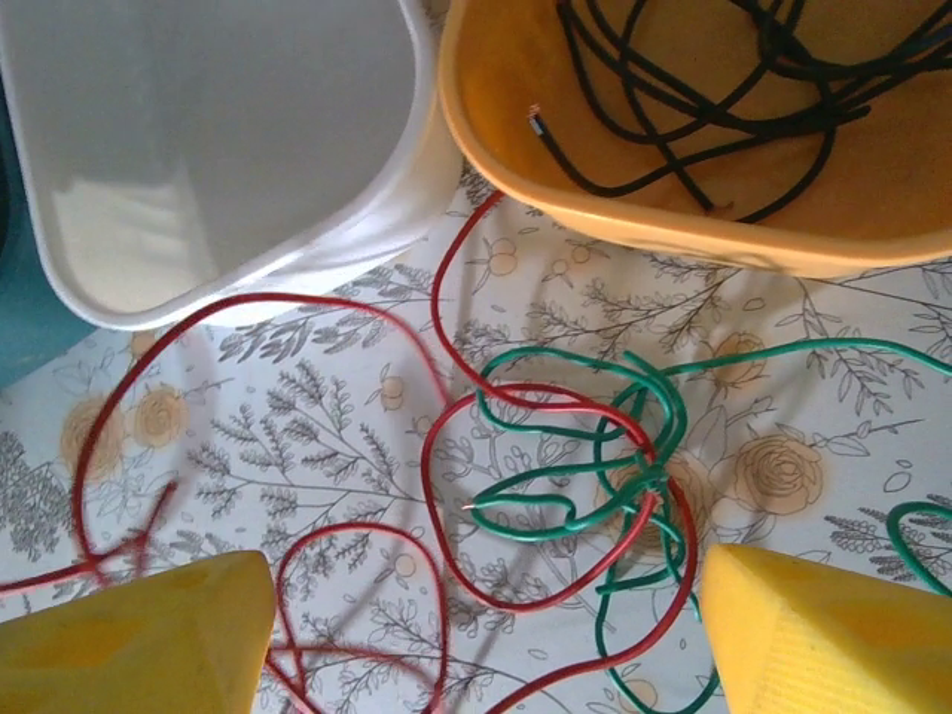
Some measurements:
1. Point the gripper at the white plastic tray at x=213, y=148: going by the camera picture, up or down? Reply in plain English.
In the wrist camera frame, the gripper points at the white plastic tray by going up.
2. Estimate the camera's range to the white plastic tray. Reply in plain English.
The depth at the white plastic tray is 10.8in.
3. Is the white plastic tray leftward or rightward of the gripper? Reply in plain English.
With respect to the fingers, the white plastic tray is located on the left.
